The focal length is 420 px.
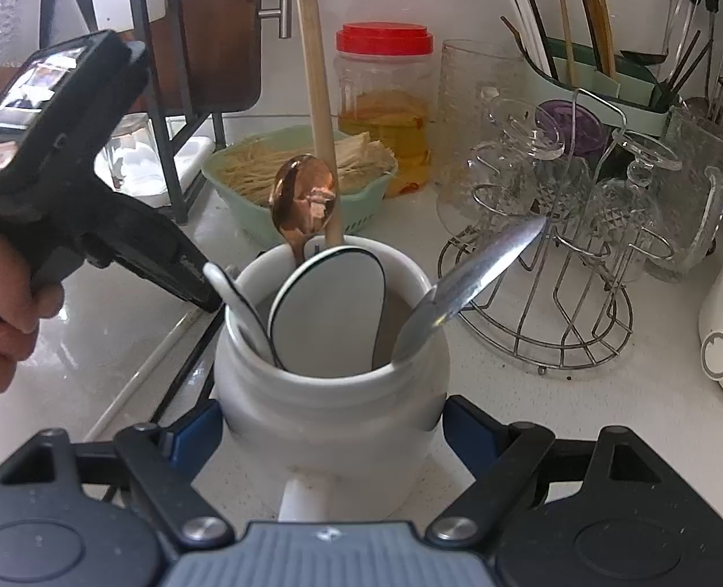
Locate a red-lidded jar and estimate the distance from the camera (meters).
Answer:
(384, 98), 0.370 meters

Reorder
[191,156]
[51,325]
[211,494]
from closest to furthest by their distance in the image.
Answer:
[211,494] < [51,325] < [191,156]

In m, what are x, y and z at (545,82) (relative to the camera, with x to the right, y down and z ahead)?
(0.167, -0.188, 0.323)

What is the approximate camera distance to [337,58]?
0.365m

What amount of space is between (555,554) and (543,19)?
49.7 centimetres

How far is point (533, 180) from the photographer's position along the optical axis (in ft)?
0.941

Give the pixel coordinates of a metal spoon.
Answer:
(479, 276)

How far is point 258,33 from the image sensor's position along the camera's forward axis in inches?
13.88

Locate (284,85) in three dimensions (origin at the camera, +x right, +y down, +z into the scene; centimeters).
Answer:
(-8.6, -24.4, 45.0)

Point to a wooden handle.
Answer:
[316,80]

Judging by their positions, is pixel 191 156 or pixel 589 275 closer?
pixel 589 275

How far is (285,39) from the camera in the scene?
1.275 feet

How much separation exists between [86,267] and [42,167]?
256mm

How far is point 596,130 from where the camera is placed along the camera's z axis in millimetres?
260

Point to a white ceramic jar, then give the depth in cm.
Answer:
(329,403), 10.1 cm

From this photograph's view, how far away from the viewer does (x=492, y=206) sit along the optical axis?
0.977 ft

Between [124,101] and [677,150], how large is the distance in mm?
415

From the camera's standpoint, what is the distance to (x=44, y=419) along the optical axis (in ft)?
0.714

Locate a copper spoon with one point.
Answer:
(304, 195)

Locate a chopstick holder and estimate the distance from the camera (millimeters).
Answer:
(600, 80), 337 millimeters

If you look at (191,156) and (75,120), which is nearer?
(75,120)

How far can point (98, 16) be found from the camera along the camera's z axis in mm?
251

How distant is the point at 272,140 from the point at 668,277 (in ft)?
1.363
